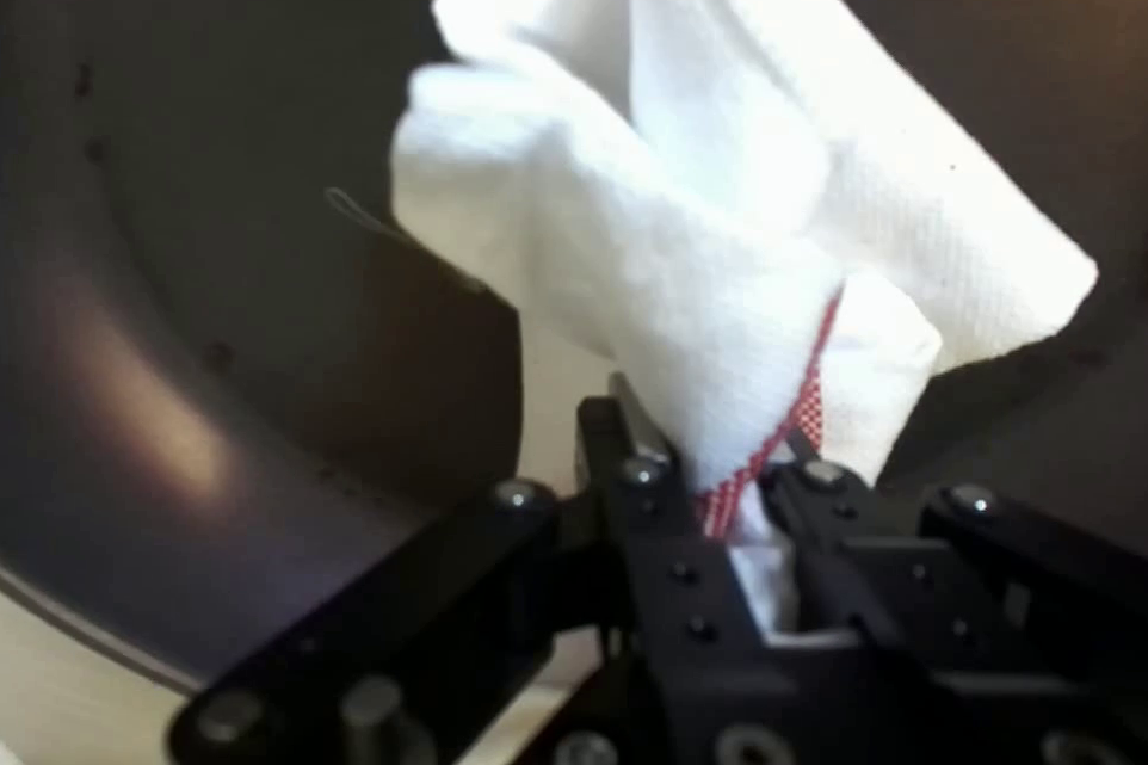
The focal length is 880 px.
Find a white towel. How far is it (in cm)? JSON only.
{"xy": [681, 164], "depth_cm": 13.8}
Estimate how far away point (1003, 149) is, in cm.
17.3
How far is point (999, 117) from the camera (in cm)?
16.9
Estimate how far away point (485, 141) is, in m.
0.141
